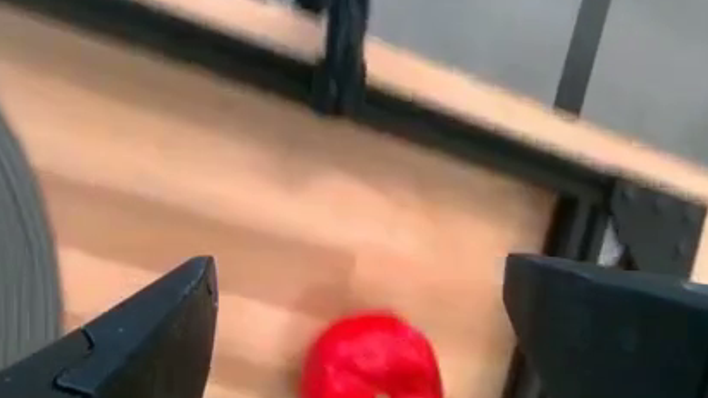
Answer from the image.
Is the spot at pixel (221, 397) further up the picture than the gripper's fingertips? No.
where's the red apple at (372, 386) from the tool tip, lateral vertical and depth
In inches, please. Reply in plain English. I can touch the red apple at (372, 386) with my fingertips by moving 0.6 inches right, 4.1 inches down and 3.6 inches forward.
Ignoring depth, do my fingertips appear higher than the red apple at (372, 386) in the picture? Yes.
